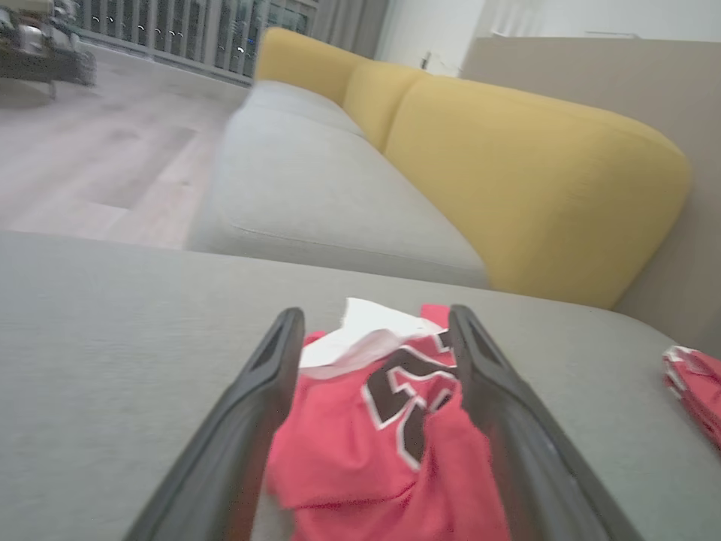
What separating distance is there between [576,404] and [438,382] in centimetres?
21.8

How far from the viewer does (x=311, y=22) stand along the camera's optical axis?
10.147 ft

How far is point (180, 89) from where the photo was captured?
282.7 cm

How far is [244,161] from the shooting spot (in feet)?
2.516

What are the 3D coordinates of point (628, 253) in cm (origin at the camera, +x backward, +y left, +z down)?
(-71.1, -53.8, -3.4)

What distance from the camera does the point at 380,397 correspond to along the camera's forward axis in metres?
0.208

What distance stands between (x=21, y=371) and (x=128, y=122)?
2053 mm

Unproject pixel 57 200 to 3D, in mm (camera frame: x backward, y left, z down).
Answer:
(-1071, 890, -204)

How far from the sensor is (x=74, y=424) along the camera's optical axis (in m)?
0.206

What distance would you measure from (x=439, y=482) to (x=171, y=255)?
0.333 metres

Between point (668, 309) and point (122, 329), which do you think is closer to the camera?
point (122, 329)

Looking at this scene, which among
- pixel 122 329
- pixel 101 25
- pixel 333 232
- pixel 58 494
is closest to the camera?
pixel 58 494

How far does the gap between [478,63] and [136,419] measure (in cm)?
180.6

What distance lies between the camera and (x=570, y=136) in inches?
26.42

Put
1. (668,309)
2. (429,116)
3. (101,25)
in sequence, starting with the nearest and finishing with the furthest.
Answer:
(668,309)
(429,116)
(101,25)

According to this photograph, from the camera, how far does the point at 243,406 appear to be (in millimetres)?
71

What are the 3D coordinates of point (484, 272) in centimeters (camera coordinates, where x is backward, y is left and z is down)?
(-75.2, -25.5, 0.3)

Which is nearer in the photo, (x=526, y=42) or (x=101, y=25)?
(x=526, y=42)

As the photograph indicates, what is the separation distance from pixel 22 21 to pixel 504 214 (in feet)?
8.919

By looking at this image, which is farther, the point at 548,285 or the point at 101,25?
the point at 101,25

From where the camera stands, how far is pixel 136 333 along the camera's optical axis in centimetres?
27.4

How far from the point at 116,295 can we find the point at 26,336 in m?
0.068

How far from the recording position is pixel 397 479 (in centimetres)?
17.6
